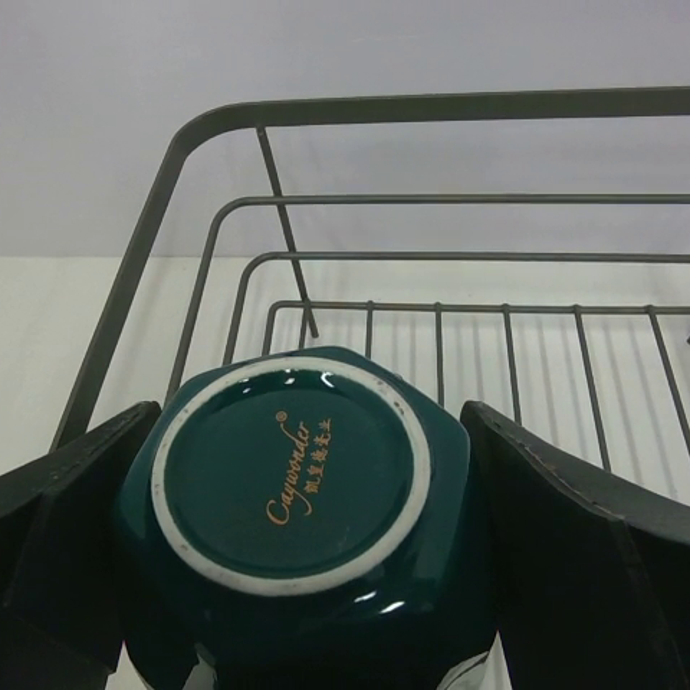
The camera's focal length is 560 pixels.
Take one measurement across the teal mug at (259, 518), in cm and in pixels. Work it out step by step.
Real span: about 6.7 cm
Edge pixels: (114, 520), (486, 516)
Span in pixels = sqrt((486 - 114)^2 + (520 - 516)^2) = 372 px
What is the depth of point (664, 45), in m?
0.20
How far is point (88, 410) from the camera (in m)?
0.15
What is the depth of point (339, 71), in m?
0.22
